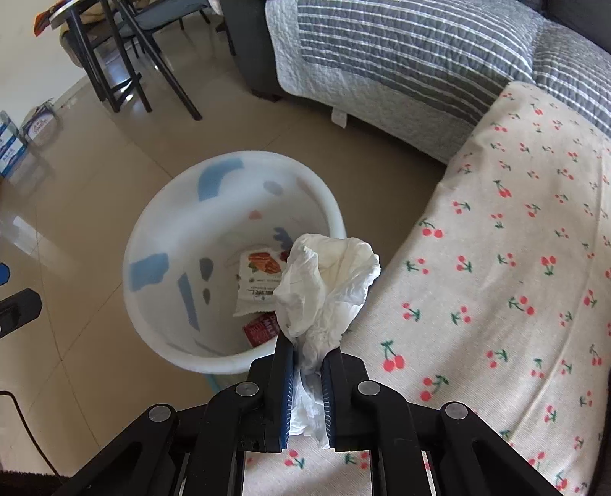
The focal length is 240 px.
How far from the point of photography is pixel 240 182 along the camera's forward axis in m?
0.25

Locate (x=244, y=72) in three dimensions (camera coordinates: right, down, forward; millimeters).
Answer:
(-189, -562, 703)

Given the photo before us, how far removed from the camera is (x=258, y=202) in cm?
28.4

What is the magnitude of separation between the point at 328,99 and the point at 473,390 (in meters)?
0.60

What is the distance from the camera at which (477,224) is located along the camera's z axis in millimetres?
157

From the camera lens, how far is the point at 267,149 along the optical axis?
66.6cm

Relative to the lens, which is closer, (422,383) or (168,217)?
(422,383)

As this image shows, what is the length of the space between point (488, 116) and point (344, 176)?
1.300ft

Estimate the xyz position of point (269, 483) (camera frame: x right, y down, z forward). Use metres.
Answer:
(-0.019, 0.119, 0.108)

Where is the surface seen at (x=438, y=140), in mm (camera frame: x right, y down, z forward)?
(238, -208, 430)

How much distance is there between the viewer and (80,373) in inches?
18.25

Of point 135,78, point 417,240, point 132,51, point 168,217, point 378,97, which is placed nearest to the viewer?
point 417,240

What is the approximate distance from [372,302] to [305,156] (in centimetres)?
55.1

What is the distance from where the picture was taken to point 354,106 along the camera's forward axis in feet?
1.69

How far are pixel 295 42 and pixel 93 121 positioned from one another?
1.25 m

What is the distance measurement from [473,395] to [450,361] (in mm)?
24

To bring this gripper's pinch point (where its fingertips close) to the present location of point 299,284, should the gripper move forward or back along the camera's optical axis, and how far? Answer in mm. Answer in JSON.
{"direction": "back", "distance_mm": 25}

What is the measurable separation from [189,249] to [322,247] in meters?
0.21

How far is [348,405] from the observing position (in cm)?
7.3

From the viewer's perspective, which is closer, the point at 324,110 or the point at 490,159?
the point at 490,159

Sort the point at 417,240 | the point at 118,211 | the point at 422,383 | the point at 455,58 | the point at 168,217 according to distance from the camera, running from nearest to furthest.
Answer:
the point at 422,383 < the point at 417,240 < the point at 168,217 < the point at 455,58 < the point at 118,211

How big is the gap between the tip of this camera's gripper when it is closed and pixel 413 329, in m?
0.06

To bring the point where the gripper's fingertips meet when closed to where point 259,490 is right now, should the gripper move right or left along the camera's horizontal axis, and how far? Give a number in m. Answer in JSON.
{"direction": "left", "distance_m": 0.026}

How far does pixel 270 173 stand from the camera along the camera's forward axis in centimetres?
23.5

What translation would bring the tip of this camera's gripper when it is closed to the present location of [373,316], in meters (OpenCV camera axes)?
(0.035, -0.004, 0.016)

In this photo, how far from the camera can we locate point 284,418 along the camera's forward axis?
0.07 metres

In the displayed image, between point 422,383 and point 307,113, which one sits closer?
point 422,383
